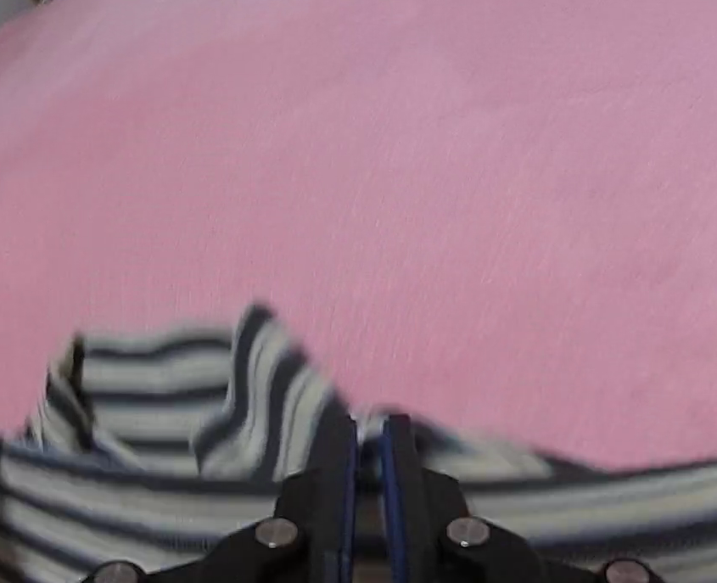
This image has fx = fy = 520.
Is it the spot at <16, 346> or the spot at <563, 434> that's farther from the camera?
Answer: The spot at <16, 346>.
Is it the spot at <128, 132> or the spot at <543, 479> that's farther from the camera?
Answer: The spot at <128, 132>.
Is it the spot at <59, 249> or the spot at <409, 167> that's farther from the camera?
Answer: The spot at <59, 249>.
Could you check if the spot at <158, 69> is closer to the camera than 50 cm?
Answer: Yes.
